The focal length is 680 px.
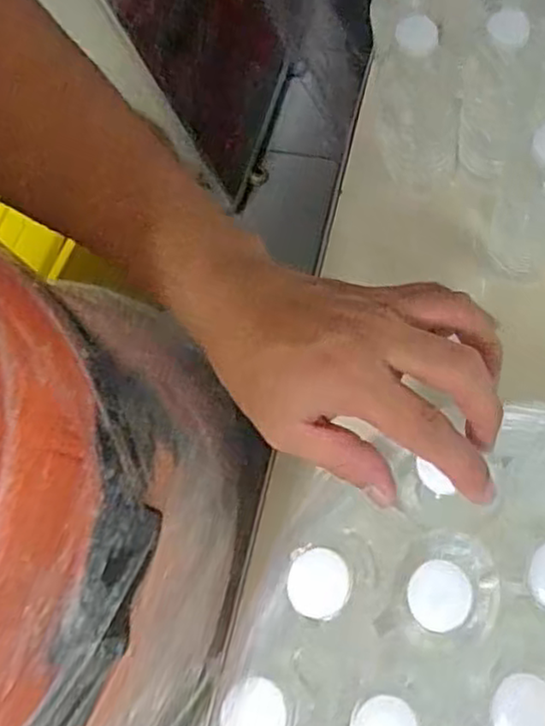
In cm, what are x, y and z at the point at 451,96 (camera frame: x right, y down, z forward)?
(12.6, -19.2, 44.7)

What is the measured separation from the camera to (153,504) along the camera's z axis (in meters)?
0.34

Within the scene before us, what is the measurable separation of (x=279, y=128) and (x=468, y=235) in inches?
41.58

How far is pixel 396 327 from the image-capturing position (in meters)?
0.31

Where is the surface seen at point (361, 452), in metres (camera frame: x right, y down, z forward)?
(0.045, 0.040, 0.337)

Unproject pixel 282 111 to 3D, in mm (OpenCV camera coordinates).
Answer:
(20, -575, 1493)

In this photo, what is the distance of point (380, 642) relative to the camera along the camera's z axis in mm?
349

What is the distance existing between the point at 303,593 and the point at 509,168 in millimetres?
338

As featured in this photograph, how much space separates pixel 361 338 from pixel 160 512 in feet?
0.39

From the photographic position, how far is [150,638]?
363mm

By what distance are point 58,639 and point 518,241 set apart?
41.5 centimetres

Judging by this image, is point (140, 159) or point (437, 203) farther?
point (437, 203)

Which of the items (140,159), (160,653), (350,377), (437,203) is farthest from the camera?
(437,203)

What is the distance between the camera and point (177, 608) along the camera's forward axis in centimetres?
38.9

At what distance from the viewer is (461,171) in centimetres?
51.1

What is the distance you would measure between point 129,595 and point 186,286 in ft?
0.43

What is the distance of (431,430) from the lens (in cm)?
30.2

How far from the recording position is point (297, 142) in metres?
1.52

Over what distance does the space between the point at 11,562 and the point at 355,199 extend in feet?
1.34

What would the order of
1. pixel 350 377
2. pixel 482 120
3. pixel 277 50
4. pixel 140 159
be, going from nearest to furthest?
pixel 350 377, pixel 140 159, pixel 482 120, pixel 277 50

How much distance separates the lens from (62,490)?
294 mm

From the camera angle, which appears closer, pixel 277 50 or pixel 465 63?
pixel 465 63

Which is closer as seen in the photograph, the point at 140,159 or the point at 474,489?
the point at 474,489
